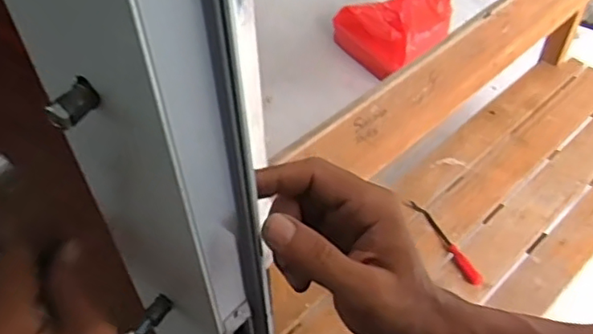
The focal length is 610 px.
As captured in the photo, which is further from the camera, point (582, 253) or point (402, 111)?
point (582, 253)

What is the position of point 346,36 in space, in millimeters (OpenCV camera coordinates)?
(182, -474, 2223)

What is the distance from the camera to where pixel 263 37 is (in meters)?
2.11

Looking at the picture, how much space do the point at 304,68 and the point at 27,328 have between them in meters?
1.85

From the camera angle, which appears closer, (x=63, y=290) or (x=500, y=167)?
(x=63, y=290)

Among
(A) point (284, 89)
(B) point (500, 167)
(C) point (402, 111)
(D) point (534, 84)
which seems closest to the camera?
(C) point (402, 111)

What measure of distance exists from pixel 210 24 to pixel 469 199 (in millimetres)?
1147

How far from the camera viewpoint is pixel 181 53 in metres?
0.25

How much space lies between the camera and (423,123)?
3.561 feet

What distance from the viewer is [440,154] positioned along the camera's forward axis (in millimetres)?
1375

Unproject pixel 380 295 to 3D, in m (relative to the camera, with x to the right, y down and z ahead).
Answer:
(0.044, 0.067, 0.322)

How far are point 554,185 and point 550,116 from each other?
0.737ft

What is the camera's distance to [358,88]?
221.2 cm

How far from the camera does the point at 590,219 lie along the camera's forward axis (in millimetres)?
1276

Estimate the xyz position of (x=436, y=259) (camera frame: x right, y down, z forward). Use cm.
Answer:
(27.4, 18.2, 119.7)

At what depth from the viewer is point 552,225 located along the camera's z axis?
4.156 ft

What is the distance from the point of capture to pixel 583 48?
2.38m

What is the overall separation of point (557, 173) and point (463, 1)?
1412 millimetres

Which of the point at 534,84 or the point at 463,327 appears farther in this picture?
the point at 534,84

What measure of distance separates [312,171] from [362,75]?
6.348ft

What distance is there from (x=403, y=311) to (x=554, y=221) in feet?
3.48

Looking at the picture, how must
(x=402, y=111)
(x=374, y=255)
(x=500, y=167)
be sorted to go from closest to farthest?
(x=374, y=255)
(x=402, y=111)
(x=500, y=167)

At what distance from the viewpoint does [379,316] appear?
1.065 ft
